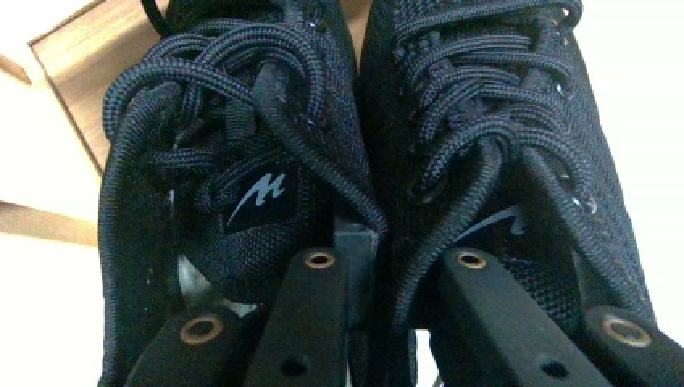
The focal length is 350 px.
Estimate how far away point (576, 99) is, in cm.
10.0
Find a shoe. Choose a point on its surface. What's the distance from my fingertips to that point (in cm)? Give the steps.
Where the fingertips would meet: pixel (371, 217), depth: about 11.4 cm
Shoe: pixel (236, 165), depth: about 9.3 cm
Ahead = object depth - fingertip depth = 9.3 - 11.4 = -2.1 cm
Right of the fingertips: about -3.8 cm
Down from the fingertips: about -1.5 cm
Straight-line distance = sqrt(ahead^2 + right^2 + down^2) = sqrt((-2.1)^2 + (-3.8)^2 + (-1.5)^2) = 4.6 cm
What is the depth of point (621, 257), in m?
0.079
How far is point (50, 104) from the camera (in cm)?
22.1
